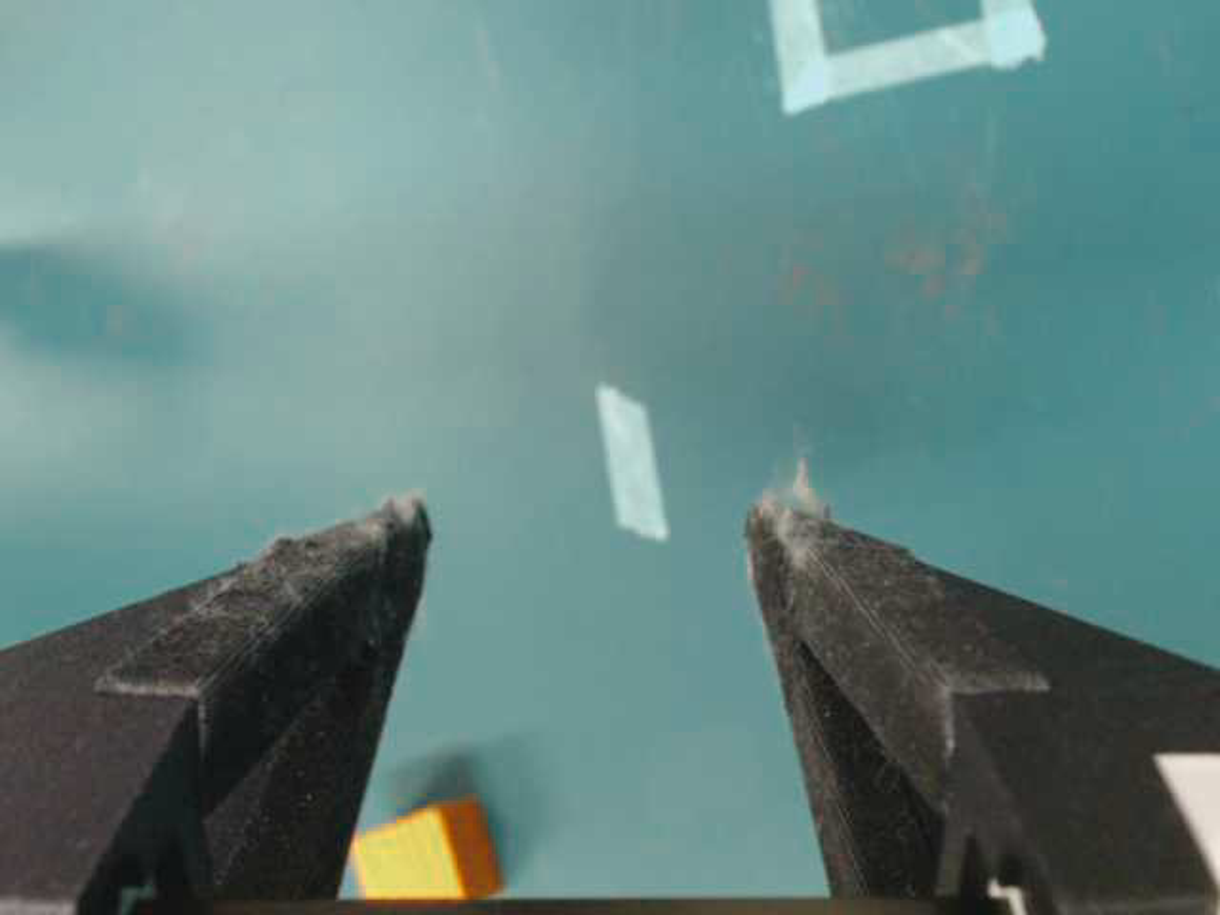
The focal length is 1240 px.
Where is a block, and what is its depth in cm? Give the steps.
Pixel: (424, 851)
Edge pixels: (353, 877), (492, 842)
Size in pixels = √((492 − 353)² + (877 − 842)²) = 143 px
Real size ≈ 3.5 cm
Distance from the camera = focal length × real size / size in pixels = 1240 × 3.5 / 143 = 30.3 cm
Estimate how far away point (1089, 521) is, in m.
0.29
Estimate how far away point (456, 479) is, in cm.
33.9
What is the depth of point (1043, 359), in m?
0.30
